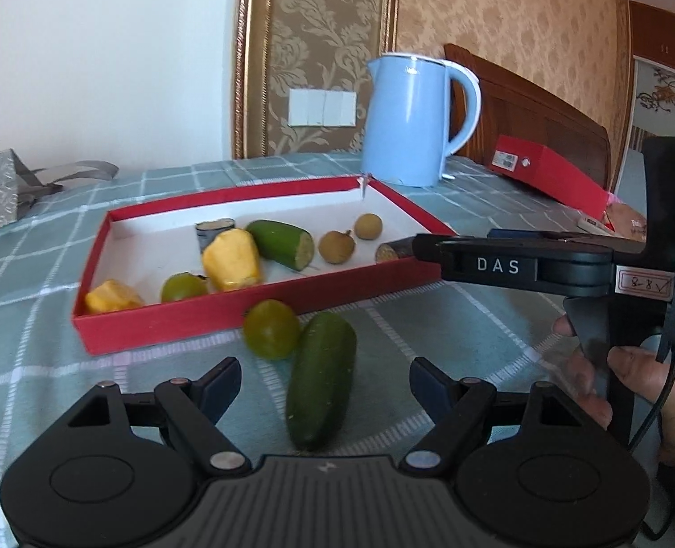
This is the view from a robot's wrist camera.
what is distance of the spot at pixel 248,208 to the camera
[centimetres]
36.8 cm.
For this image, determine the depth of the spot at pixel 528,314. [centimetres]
26.5 cm.
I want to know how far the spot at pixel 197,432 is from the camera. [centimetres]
6.6 cm.
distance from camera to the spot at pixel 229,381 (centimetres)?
12.0 cm.
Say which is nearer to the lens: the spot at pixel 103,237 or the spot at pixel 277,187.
The spot at pixel 103,237.
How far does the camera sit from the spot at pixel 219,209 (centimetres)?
35.3 cm.
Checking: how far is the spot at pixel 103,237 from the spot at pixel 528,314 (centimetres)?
40.3 cm.
